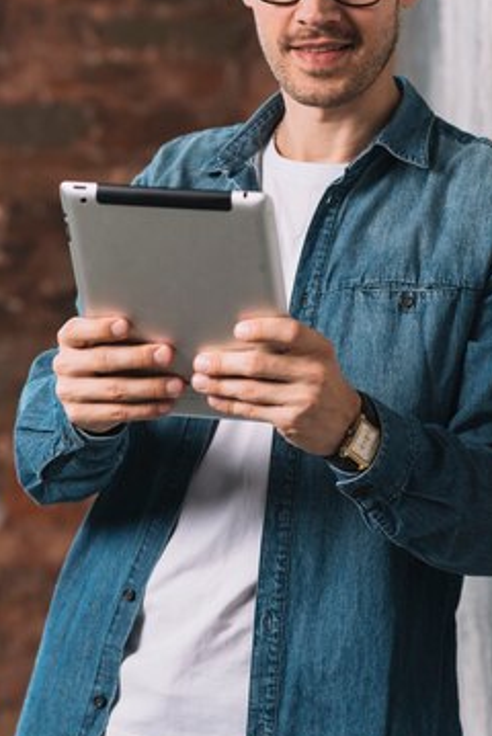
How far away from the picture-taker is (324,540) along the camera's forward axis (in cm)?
177

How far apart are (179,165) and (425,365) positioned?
15.4 inches

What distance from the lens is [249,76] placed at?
3309 millimetres

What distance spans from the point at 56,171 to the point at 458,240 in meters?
1.65

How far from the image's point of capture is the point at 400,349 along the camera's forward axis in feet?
5.75

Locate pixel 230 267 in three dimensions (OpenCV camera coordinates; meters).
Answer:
(-0.01, -0.08, 1.61)

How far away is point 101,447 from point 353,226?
0.31 meters

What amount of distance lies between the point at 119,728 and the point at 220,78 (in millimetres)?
1702

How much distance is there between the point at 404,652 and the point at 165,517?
0.85ft

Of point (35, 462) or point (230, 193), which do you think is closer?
point (230, 193)

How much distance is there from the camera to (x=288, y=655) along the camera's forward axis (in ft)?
5.79

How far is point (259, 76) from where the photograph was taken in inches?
130

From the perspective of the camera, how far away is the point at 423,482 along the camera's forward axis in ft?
5.30

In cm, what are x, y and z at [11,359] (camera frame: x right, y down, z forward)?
(-40, -1, 333)

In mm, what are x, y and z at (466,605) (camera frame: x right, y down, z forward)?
(297, 320, 2631)

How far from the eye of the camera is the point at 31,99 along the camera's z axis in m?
3.30

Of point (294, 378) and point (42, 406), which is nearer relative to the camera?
point (294, 378)

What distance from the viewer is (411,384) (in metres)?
1.75

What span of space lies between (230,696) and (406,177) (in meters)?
0.51

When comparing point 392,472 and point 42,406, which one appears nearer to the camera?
point 392,472

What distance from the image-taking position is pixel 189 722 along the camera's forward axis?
179 centimetres
